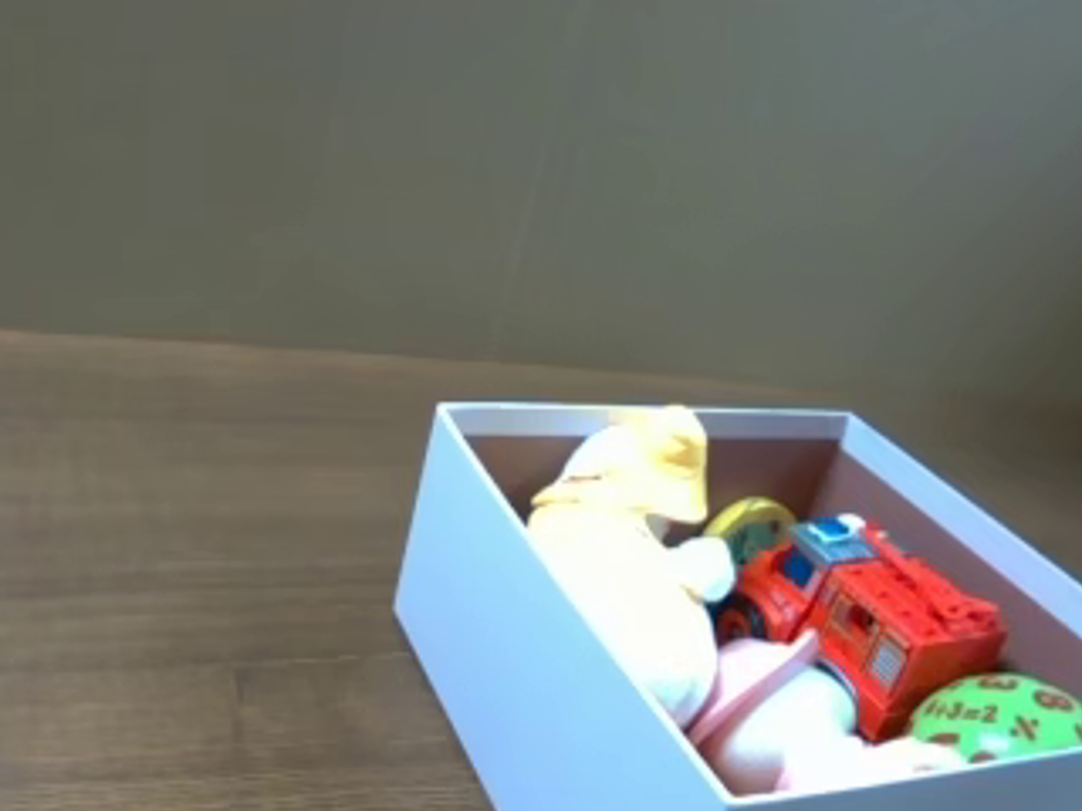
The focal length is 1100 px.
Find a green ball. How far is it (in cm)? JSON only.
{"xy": [999, 714], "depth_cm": 33.4}
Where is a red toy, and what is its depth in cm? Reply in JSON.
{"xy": [907, 630], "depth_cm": 36.4}
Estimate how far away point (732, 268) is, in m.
0.690
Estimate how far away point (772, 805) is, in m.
0.243
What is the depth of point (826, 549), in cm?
39.9
